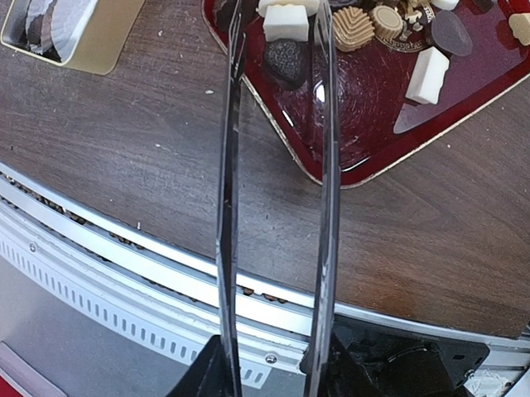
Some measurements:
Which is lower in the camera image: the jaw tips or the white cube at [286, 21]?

the jaw tips

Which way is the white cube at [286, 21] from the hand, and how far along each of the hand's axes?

0.8 cm to the right, 12.4 cm up, 10.9 cm forward

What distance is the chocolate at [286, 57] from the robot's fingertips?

15.2 cm

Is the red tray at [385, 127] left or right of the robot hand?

right

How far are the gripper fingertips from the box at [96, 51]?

20.9 cm

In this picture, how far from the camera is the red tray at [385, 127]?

17.5 cm

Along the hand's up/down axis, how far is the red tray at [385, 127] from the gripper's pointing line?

5.9 cm up

